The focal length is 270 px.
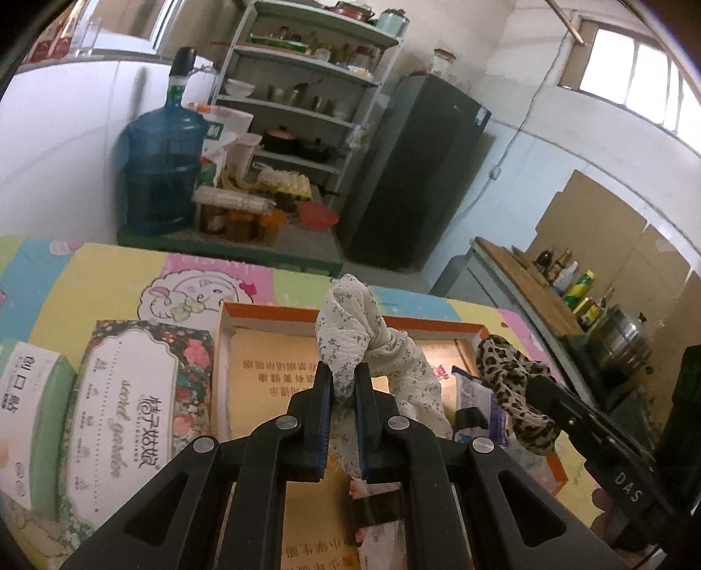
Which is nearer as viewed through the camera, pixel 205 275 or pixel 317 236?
pixel 205 275

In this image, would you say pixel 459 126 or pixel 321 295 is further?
pixel 459 126

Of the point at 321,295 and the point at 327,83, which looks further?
the point at 327,83

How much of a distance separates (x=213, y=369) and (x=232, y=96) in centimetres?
178.3

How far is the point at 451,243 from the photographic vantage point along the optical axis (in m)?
1.950

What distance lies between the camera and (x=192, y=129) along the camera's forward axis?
560mm

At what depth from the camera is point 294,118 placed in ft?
5.203

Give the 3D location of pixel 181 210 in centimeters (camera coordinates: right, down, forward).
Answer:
(-52.4, -28.8, 71.6)

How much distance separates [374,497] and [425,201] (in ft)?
6.353

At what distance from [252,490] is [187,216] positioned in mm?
912

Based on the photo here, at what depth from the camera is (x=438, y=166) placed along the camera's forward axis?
1.601 m

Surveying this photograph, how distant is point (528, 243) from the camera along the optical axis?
4.338 ft

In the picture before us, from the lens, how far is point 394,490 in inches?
4.98

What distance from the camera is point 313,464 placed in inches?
2.51

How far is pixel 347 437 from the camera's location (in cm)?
10.5

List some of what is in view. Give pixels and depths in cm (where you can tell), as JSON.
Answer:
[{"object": "floral white scrunchie", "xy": [351, 342], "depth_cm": 11.3}, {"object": "orange-rimmed box", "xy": [271, 313], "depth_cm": 20.8}, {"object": "floral tissue box", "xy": [127, 395], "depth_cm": 9.0}, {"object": "counter", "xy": [108, 272]}]

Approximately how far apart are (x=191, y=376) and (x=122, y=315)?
13.0cm

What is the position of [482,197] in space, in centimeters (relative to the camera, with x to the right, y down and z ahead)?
(98.0, -74.2, 167.1)
